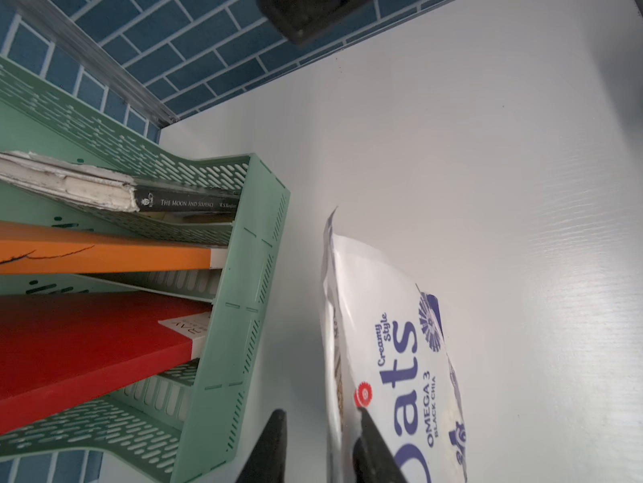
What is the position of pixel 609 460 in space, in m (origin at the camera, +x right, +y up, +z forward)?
(0.222, -0.157, 0.199)

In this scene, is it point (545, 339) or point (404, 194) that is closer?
point (545, 339)

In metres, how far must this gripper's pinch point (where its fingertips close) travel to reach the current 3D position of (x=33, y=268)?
0.186

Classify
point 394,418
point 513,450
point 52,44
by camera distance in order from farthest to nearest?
point 52,44
point 513,450
point 394,418

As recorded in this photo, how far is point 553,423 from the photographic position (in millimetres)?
217

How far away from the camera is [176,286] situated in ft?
1.312

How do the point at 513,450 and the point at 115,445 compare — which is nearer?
the point at 513,450

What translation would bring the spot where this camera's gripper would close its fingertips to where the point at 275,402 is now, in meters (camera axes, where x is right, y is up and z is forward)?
(-0.053, -0.118, 0.211)

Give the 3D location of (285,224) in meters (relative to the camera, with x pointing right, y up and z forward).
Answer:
(-0.050, 0.020, 0.376)

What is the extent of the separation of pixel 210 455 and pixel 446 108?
17.76 inches

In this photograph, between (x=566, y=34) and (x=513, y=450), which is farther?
(x=566, y=34)

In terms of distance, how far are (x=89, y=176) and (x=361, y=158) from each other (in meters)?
0.283

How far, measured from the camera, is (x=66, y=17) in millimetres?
438

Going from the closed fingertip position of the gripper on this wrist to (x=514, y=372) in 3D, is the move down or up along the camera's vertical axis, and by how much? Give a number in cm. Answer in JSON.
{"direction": "down", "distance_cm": 5.3}

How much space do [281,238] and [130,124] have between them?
44.2cm

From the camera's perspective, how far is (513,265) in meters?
0.263

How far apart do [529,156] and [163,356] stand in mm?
398

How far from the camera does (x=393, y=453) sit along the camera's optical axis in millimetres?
69

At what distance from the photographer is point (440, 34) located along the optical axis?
1.253 ft

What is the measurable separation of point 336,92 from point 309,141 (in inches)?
3.22

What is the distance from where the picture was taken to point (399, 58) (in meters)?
0.395

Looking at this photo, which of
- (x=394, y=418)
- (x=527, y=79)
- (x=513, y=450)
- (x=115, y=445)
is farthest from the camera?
(x=527, y=79)

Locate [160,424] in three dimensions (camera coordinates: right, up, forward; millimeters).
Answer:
(-208, -221, 333)

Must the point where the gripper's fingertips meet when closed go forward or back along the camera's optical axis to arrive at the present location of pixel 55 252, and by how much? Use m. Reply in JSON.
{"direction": "forward", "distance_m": 0.074}

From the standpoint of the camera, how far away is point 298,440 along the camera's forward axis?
0.923ft

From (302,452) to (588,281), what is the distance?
1.029 ft

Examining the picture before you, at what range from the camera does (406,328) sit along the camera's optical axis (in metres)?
0.119
